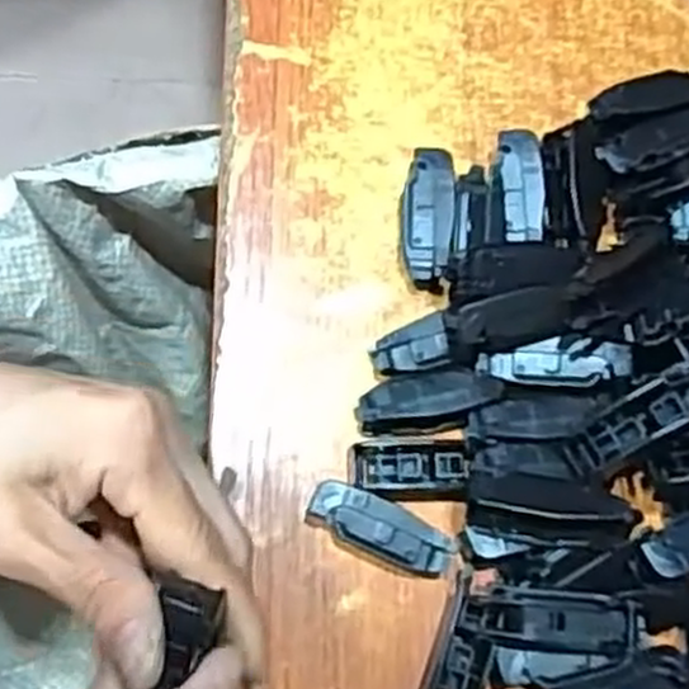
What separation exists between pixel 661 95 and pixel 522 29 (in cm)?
5.8

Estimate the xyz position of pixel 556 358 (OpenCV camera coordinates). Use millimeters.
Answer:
(70, 4, 342)

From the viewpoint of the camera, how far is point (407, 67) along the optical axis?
0.381m

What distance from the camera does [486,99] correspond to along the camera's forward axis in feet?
1.255

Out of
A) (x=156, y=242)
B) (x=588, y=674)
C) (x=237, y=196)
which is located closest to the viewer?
(x=588, y=674)

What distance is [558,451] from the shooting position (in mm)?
339

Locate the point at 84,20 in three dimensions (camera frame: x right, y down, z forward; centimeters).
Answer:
(-27.9, -35.0, 100.9)

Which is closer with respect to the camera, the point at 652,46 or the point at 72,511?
the point at 72,511

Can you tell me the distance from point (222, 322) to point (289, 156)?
0.227 feet

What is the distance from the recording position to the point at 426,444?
1.120 ft

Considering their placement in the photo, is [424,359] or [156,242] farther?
[156,242]

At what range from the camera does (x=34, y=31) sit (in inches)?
39.56

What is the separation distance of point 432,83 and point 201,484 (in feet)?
0.641

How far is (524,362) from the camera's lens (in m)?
0.343

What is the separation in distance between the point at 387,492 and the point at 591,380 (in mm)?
79

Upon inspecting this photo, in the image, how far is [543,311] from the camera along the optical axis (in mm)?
330

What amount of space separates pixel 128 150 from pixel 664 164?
243 millimetres

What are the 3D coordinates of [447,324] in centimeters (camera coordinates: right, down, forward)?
(3.4, -0.7, 33.5)

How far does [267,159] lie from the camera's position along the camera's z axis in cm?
36.5

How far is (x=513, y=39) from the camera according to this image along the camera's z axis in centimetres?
38.9

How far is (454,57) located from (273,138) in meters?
0.079

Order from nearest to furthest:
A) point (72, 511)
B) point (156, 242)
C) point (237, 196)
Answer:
point (72, 511) < point (237, 196) < point (156, 242)
